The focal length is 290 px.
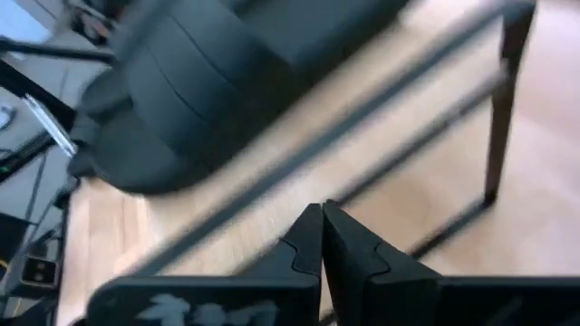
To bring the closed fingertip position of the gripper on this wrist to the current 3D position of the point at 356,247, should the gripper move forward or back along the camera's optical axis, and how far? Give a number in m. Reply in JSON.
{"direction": "back", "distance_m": 0.041}

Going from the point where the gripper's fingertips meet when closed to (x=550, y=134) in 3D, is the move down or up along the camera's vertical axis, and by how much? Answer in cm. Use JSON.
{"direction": "up", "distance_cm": 4.4}

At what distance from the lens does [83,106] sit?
24.8 cm

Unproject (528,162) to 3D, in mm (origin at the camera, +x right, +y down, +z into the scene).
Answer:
(199, -2, 242)

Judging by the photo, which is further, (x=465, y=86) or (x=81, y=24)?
(x=81, y=24)

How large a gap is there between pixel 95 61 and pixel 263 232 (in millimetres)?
588

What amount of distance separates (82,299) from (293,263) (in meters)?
0.44

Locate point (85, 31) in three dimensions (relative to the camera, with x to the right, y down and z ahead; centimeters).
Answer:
(-31.6, -20.5, 44.4)

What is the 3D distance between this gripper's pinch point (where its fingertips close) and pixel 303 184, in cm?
21.8

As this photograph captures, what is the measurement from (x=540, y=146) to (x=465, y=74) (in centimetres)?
11.0

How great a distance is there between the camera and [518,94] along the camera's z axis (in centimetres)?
27.8

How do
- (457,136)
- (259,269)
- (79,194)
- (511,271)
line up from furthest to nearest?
(79,194), (457,136), (511,271), (259,269)

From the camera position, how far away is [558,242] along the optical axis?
0.21 m

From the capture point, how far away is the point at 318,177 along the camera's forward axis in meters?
0.32

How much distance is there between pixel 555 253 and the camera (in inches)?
8.00

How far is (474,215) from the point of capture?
23.8 cm

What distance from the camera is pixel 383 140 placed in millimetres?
314

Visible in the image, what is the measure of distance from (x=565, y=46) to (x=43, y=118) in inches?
33.82

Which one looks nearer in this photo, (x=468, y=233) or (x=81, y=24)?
(x=468, y=233)

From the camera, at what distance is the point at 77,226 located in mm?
468

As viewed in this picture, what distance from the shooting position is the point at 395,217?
26.5 centimetres

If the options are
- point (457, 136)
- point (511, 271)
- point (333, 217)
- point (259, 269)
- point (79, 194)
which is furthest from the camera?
point (79, 194)

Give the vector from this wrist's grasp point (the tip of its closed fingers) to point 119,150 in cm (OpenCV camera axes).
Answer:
(-12.4, -2.8, 8.3)

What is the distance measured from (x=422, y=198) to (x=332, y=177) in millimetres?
93

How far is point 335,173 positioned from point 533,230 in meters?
0.17

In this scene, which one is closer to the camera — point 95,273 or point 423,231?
point 423,231

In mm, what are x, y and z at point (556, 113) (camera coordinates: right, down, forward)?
(233, -44, 254)
